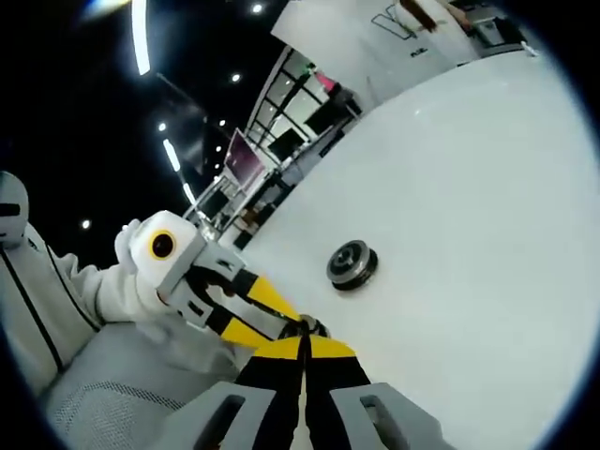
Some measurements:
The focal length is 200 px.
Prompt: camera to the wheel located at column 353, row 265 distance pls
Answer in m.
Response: Approximately 0.147m.

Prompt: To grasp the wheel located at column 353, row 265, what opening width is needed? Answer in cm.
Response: Approximately 4.0cm.

